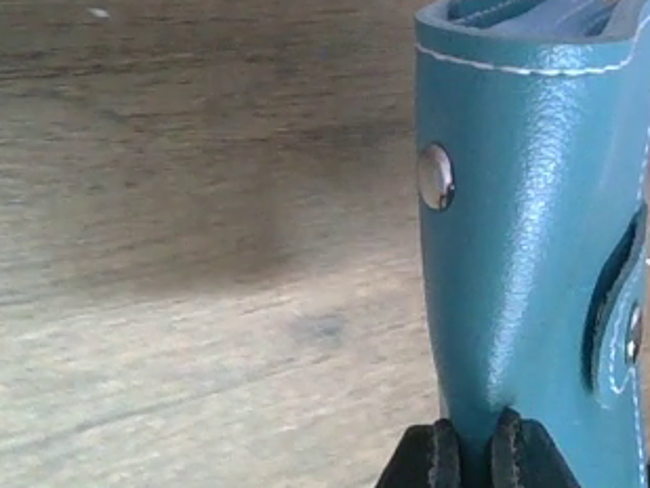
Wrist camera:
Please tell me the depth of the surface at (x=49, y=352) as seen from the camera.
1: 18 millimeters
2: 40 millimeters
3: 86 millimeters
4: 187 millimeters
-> 4
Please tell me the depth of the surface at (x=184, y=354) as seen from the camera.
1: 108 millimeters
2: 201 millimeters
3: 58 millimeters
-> 2
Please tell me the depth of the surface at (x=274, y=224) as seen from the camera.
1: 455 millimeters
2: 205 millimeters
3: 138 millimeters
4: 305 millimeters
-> 2
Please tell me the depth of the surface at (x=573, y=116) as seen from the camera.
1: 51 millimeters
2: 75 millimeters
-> 2
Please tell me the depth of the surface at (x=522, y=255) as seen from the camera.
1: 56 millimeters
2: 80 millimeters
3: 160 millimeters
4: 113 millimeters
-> 2
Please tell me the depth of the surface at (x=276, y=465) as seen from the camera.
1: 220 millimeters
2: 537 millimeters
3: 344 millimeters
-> 1
